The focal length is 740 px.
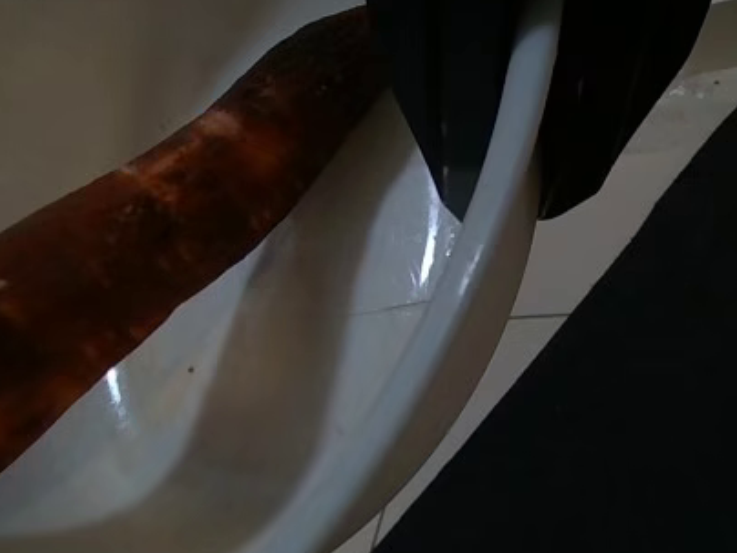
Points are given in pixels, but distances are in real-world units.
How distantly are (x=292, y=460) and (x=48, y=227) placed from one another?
5.3cm

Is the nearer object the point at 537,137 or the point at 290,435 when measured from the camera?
the point at 537,137

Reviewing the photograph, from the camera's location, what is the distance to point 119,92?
171 mm

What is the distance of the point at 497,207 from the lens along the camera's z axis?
6.5 cm

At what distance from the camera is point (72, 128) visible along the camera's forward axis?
0.172 m

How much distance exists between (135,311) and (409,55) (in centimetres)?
6.2

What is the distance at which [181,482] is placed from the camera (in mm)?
136

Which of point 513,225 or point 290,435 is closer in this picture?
point 513,225

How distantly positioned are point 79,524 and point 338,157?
0.079m

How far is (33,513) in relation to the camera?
138 mm

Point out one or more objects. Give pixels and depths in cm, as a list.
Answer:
- carrot (88, 307): 11.0 cm
- white bowl (143, 86): 16.9 cm

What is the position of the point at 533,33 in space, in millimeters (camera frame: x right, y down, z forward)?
(15, -22, 65)

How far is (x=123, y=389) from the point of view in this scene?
0.478ft

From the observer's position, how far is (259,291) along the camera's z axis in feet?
0.457

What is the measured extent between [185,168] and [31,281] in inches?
1.06

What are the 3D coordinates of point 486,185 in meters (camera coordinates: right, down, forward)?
(0.011, -0.008, 0.067)

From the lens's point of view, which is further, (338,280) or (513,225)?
(338,280)

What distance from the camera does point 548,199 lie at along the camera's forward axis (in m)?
0.084
